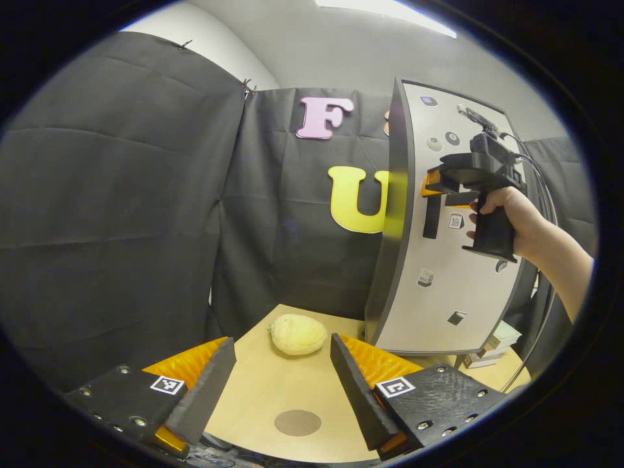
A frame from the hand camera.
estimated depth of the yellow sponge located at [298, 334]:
589 mm.
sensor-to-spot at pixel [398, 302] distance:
438 mm.
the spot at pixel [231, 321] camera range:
994 mm.
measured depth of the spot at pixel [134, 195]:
541 mm.
